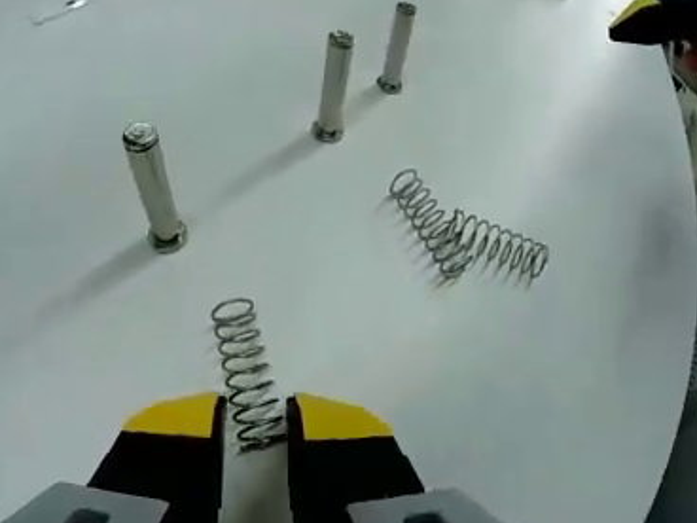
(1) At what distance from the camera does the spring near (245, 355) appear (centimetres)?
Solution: It's roughly 13.9 centimetres from the lens.
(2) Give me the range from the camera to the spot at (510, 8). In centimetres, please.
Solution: 40.1 centimetres from the camera.
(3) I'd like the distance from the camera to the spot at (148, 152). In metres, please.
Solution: It's about 0.109 metres away.
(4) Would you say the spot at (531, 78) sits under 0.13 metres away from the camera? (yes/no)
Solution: no
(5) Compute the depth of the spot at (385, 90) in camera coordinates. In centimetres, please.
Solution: I'd estimate 23.8 centimetres.
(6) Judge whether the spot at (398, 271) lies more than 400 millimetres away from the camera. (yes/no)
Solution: no
